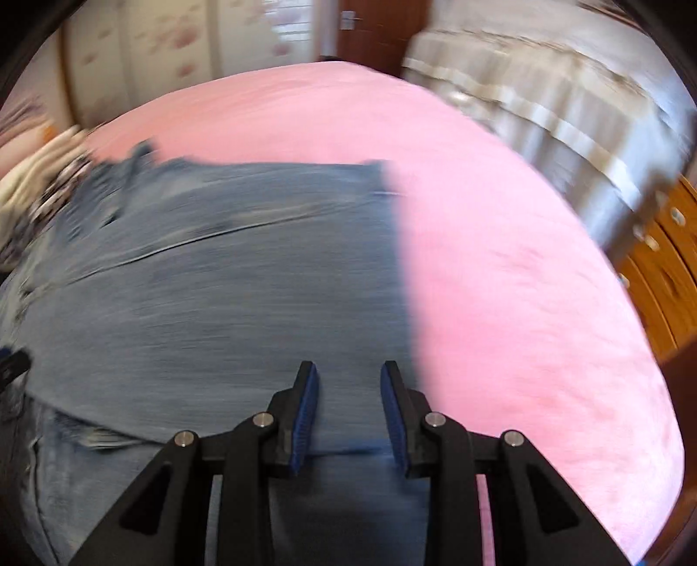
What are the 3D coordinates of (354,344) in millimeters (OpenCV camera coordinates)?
(2, 20, 121)

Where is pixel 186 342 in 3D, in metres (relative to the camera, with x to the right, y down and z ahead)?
(-0.087, 0.023, 0.122)

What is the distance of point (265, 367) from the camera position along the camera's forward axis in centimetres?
11.4

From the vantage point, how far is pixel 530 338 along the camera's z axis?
129 millimetres

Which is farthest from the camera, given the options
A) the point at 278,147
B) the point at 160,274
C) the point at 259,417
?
the point at 278,147

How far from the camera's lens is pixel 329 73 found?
0.593 metres

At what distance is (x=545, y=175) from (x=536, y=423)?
887mm

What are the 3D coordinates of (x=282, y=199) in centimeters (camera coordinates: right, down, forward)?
(-4.9, -7.3, 17.9)

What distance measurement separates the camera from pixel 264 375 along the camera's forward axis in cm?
11.2

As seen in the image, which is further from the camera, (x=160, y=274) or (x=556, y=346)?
(x=160, y=274)

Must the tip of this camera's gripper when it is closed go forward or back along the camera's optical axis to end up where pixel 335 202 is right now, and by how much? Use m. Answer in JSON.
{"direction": "forward", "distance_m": 0.043}

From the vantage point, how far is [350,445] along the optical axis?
0.313 ft

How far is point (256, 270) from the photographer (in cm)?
14.4

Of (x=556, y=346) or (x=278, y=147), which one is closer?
(x=556, y=346)

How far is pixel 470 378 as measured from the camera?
0.117 metres

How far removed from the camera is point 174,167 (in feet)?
0.706

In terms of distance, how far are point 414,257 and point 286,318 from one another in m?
0.084

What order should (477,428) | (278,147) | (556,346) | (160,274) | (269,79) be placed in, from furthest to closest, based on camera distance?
(269,79) > (278,147) > (160,274) > (556,346) > (477,428)

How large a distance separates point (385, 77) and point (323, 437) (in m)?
0.800

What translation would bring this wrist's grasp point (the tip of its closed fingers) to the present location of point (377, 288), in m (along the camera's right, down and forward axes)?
(0.013, -0.043, 0.012)

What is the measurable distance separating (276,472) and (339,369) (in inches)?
2.24

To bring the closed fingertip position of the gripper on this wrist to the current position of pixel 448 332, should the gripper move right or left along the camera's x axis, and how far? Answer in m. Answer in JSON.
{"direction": "right", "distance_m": 0.050}

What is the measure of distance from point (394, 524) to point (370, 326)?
92 mm

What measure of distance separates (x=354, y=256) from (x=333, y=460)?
0.106m

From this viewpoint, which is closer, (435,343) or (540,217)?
(435,343)

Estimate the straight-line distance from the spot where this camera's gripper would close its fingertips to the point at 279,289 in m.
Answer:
0.057

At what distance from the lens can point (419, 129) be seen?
281 mm
